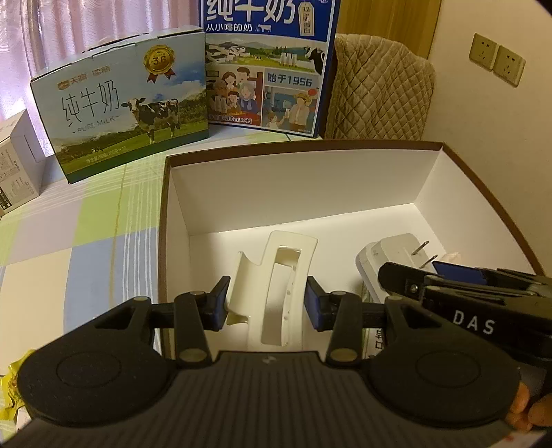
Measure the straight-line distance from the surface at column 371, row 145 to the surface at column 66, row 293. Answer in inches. 15.7 inches
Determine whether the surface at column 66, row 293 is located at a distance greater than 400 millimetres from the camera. no
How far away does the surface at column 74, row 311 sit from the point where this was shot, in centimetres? 21.9 centimetres
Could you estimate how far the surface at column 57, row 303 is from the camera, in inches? 8.6 inches
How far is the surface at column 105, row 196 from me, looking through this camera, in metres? 0.337 metres
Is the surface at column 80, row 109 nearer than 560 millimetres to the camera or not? yes
